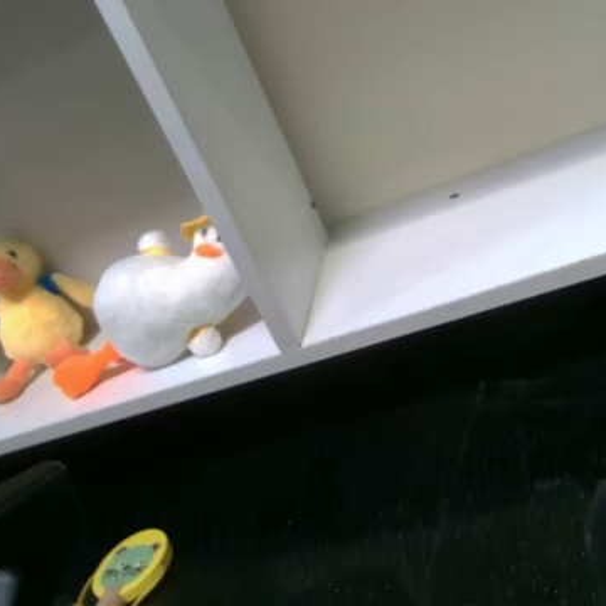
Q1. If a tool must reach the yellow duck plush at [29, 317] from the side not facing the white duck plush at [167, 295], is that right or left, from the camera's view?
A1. Left.

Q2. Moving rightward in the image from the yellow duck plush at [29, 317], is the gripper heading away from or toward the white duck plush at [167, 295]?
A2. Toward.

